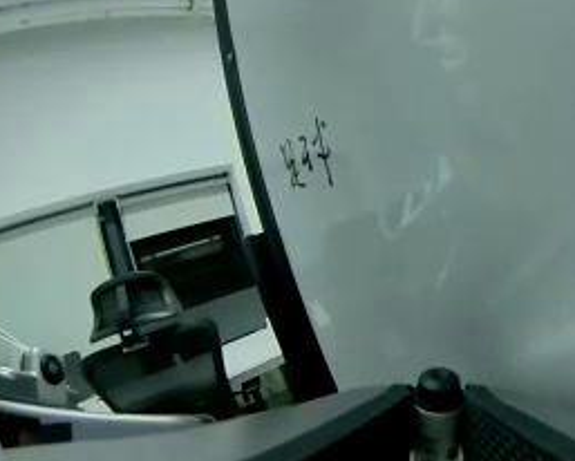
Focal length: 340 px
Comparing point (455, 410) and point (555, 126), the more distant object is point (455, 410).
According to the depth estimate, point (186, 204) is 235 cm from the camera.
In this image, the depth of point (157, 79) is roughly 223 cm.
